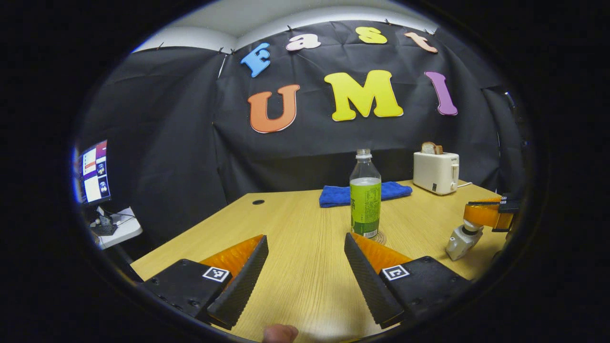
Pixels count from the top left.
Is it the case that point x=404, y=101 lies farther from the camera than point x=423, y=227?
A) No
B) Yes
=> B
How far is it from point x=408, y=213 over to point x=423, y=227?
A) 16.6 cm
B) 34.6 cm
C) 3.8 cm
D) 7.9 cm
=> D
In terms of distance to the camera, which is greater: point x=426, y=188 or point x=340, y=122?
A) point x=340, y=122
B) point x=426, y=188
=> A
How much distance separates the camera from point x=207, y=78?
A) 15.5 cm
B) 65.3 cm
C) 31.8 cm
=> B
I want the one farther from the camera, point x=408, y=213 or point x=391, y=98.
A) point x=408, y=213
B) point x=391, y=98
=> B
